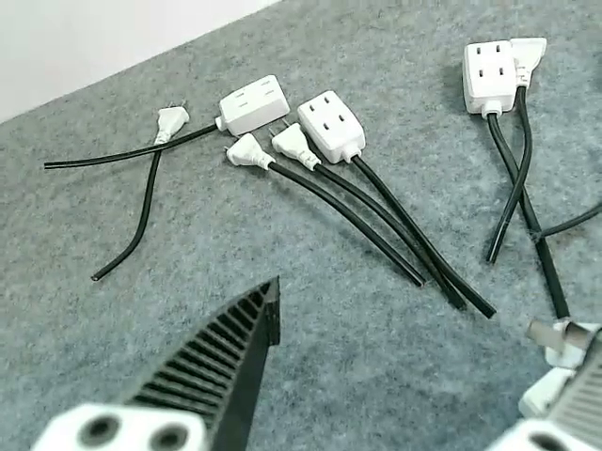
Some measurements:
The front-to-back separation from the point at (435, 437) back to the point at (55, 311) is 79 mm.
The depth of the point at (398, 315) is 228 mm.
The actual distance between the point at (5, 417) and the point at (398, 315) is close to 231 mm.
Of the point at (5, 417) and the point at (46, 273), the camera is closer to the point at (5, 417).
In camera coordinates, the point at (226, 276) has a depth of 262 mm.
Measured point to point, the point at (435, 437) and the point at (55, 311) are 236 mm apart.
The z-distance from the camera to the point at (183, 238) is 285 mm.
Measured in 3D, the distance from the point at (183, 238) to the point at (46, 273) is 99 mm.
